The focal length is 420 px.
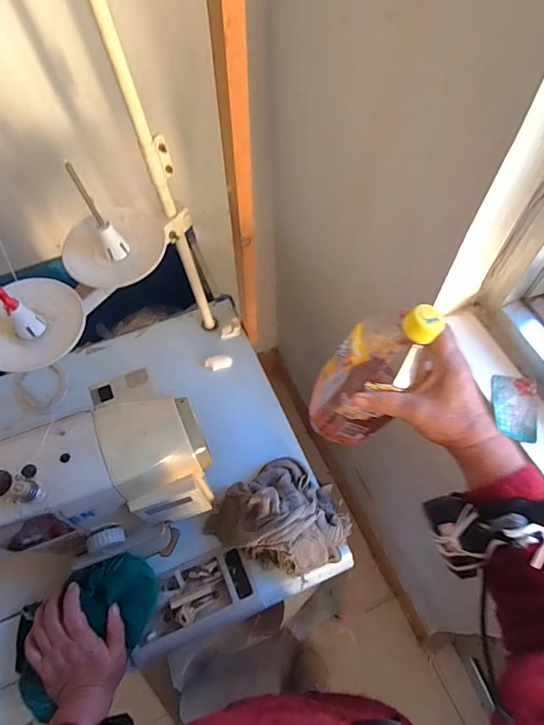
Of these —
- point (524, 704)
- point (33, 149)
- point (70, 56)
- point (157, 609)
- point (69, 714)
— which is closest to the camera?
point (524, 704)

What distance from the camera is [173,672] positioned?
110.2 centimetres

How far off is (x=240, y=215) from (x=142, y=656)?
57.9 centimetres

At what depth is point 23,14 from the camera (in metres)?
0.65

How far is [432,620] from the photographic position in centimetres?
101.3

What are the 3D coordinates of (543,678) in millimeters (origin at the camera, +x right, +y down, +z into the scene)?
(187, 218, 264)

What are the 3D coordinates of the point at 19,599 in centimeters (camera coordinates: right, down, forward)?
(-38.1, 36.0, 61.4)

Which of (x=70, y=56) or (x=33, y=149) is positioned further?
(x=33, y=149)

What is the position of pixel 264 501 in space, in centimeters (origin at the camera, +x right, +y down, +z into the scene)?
(-1.0, 19.3, 56.4)

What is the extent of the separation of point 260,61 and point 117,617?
91.9cm

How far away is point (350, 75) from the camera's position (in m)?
0.61

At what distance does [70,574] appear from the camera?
550 mm

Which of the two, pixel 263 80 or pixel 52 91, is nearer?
pixel 52 91

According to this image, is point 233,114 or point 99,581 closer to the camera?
point 233,114

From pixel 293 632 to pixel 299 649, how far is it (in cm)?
4.5

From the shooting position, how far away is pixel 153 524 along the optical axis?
538 millimetres

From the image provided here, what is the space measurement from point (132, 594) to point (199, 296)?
0.46m

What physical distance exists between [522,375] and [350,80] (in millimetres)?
461

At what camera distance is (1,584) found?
604 millimetres

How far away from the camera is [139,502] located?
46.9cm

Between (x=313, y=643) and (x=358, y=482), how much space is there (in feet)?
1.52

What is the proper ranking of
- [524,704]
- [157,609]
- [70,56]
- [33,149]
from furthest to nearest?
[33,149], [70,56], [157,609], [524,704]

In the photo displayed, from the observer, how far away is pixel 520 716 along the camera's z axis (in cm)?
24.8
